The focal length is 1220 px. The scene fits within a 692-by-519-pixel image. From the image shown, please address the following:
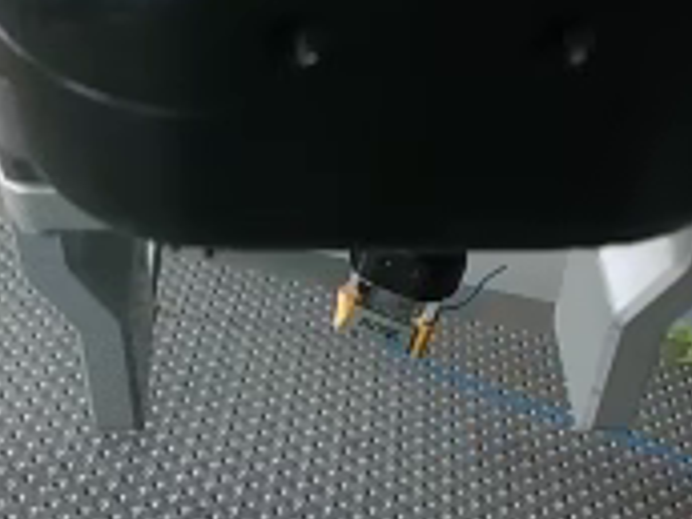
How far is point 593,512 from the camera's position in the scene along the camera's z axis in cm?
85.1

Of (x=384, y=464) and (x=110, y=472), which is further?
(x=384, y=464)

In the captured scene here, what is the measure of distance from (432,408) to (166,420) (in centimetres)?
20.7

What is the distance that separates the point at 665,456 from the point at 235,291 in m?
0.364

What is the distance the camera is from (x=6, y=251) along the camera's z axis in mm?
993

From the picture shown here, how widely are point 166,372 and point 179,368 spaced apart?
0.011 m

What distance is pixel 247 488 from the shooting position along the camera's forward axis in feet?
2.607

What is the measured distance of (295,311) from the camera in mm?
1008

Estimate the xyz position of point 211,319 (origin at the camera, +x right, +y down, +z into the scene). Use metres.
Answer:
(-0.107, 0.048, 0.968)

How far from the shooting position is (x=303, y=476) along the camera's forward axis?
819 mm

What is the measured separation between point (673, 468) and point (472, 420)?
0.502 ft

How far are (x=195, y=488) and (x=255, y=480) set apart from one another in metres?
0.043

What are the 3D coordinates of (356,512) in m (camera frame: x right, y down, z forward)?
(0.007, 0.167, 0.796)

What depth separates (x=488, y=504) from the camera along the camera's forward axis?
835 millimetres

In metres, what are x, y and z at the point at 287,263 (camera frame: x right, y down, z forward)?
(-0.051, 0.004, 1.074)

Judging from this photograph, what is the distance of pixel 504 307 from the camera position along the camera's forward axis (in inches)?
42.80

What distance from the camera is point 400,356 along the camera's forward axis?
0.979m

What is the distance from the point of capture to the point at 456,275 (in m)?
0.778

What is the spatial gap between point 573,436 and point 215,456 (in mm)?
283
